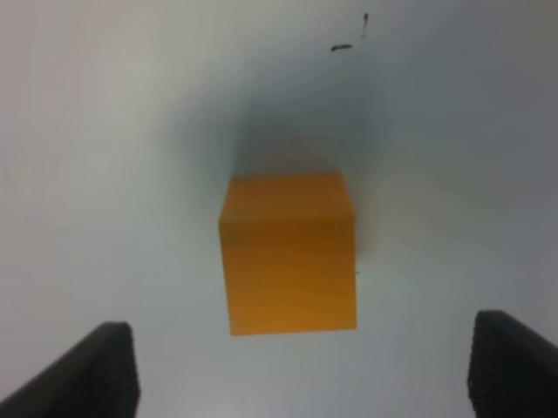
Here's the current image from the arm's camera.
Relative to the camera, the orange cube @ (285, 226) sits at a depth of 15.6 centimeters.
